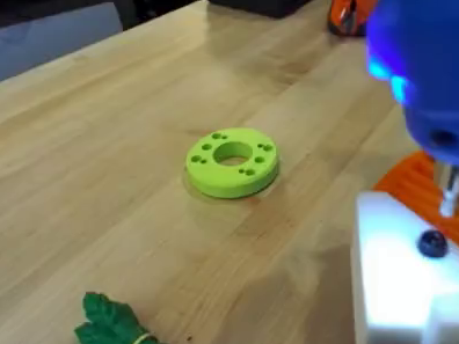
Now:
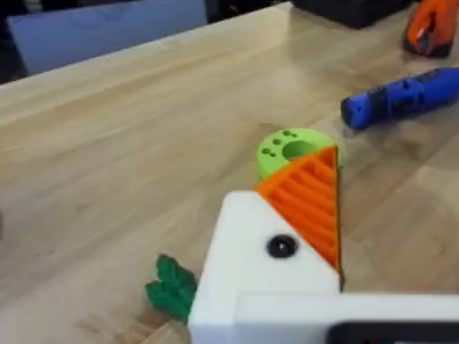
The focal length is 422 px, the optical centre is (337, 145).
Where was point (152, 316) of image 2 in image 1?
out of view
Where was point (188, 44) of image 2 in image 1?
[97, 58]
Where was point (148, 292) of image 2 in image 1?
[80, 337]
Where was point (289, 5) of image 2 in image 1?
[205, 2]
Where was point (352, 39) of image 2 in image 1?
[276, 29]
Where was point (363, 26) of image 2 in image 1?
[284, 14]
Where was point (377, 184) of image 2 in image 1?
[318, 174]
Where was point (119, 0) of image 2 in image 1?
[20, 21]
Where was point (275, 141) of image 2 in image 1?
[204, 147]
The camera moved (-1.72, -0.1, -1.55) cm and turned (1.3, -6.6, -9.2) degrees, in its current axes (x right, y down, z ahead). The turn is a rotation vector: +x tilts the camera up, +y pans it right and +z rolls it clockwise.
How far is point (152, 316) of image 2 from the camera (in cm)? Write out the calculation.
In image 1: out of view, so can't triangulate
Depth by eye ≈ 30.4 cm
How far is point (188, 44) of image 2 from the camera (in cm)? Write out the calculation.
In image 1: (97, 58)
Lens distortion: small
With the camera's turn undone = (97, 58) rotated by (-1.3, 6.6, 9.2) degrees = (173, 41)
Parallax in x = 173 - 188 = -15 px
Pixels from centre = 173 - 337 = -164 px
Depth = (focal length · move right - pixels from centre · move ahead) / parallax = (422 · (-1.72) - (-164) · (-1.55)) / (-15) = (-725.84 - 254.2) / (-15) = -980.04 / (-15) = 65.3 cm
